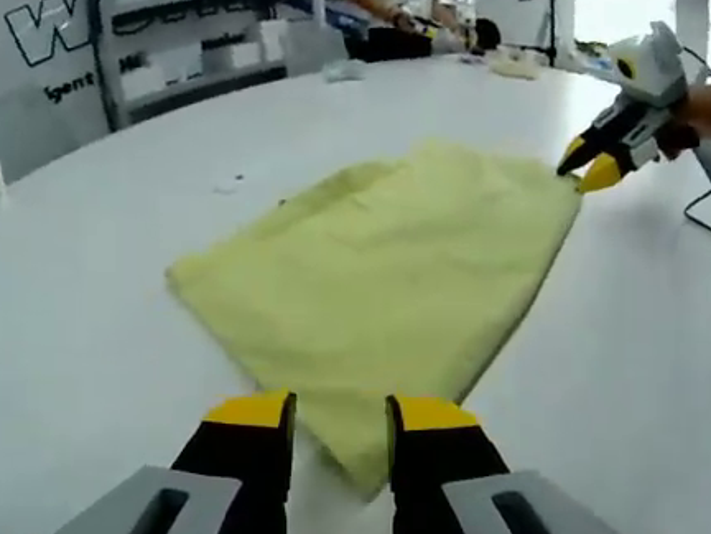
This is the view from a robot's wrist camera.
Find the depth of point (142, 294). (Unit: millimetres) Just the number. 228
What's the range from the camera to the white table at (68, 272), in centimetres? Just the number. 24.8
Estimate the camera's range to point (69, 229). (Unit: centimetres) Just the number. 31.2
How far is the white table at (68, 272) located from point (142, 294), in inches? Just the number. 4.4
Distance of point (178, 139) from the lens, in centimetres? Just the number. 54.8
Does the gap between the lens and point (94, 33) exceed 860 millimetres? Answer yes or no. Yes.
